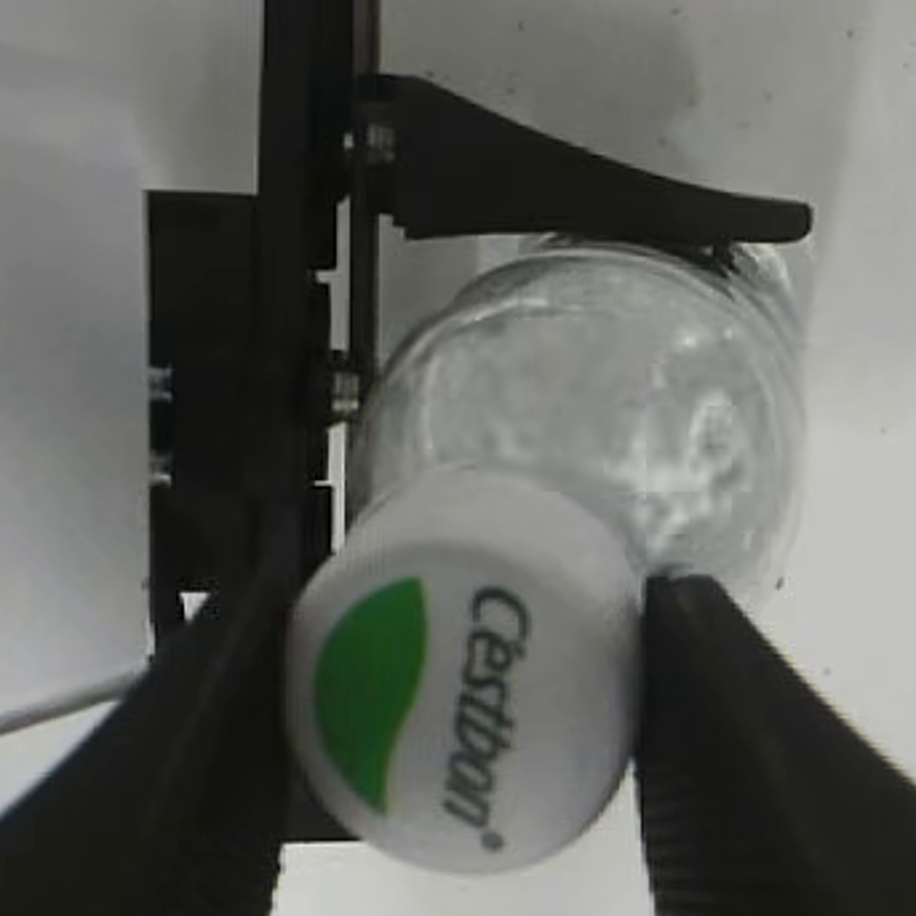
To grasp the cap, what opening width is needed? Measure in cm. 3.0
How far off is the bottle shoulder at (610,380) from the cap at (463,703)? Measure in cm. 6.9
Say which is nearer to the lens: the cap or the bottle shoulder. cap
